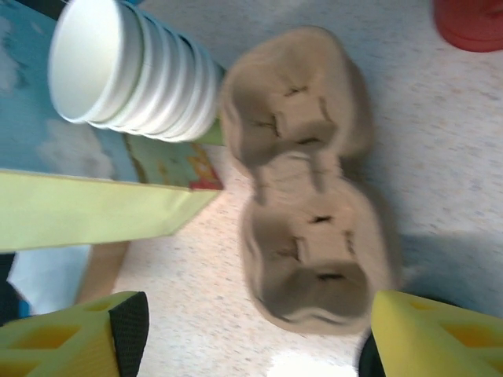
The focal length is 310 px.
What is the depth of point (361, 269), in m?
0.224
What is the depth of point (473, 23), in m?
0.209
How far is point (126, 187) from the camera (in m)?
0.269
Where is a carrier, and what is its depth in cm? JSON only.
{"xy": [306, 188], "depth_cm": 21.2}
